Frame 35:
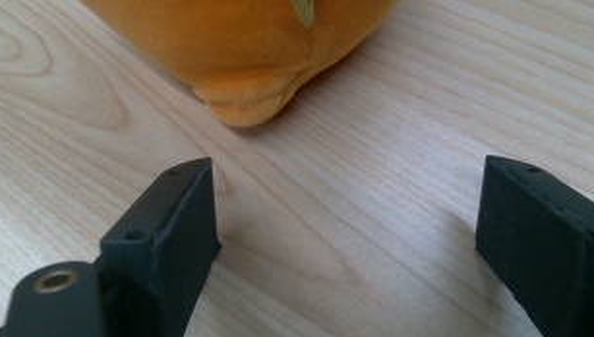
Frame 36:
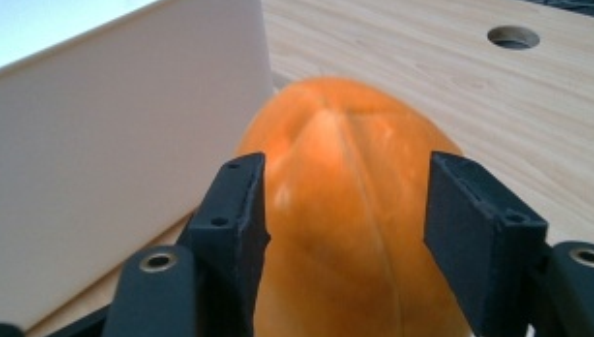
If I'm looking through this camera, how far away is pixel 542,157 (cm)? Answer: about 29.7 centimetres
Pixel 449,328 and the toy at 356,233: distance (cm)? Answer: about 4.4 centimetres
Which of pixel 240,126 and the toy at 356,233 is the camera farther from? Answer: pixel 240,126
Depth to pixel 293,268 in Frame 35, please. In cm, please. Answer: about 10.4 centimetres
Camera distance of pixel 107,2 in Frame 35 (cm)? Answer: about 8.8 centimetres
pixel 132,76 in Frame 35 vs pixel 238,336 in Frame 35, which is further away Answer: pixel 132,76 in Frame 35
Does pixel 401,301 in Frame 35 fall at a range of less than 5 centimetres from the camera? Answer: no
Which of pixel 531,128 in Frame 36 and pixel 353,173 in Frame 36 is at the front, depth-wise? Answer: pixel 353,173 in Frame 36
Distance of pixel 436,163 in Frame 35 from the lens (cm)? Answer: about 11.7 centimetres
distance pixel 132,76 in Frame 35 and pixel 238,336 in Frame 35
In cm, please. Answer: about 8.7 centimetres
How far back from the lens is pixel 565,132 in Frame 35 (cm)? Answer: about 12.0 centimetres
